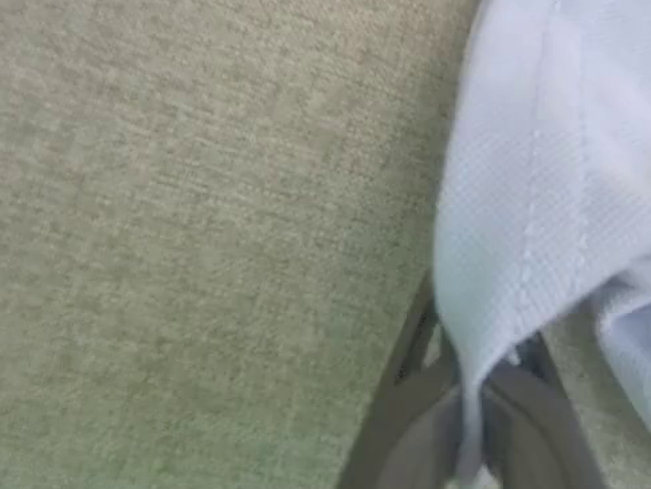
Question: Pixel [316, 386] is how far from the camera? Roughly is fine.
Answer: 115 mm

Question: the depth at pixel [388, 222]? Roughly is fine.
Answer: 119 mm

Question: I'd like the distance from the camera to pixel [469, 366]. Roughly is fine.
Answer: 83 mm

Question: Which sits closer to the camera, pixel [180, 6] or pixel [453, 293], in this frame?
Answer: pixel [453, 293]

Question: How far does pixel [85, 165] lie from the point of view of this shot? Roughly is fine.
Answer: 114 mm

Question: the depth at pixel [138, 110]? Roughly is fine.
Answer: 116 mm

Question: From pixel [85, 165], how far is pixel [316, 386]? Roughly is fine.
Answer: 52 mm

